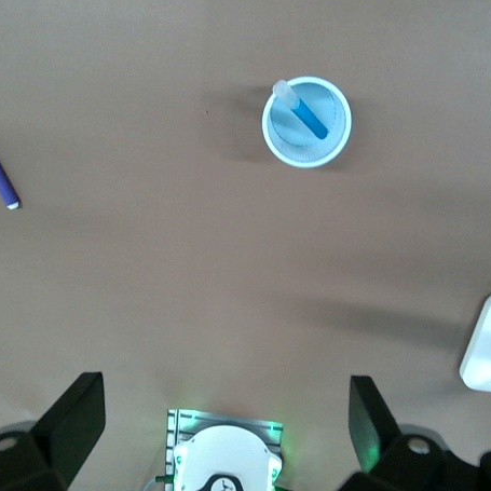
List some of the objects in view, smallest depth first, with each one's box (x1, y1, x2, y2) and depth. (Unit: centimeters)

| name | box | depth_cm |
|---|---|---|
| blue marker | [273, 80, 328, 139] | 40.2 |
| light blue cup | [262, 77, 352, 168] | 51.9 |

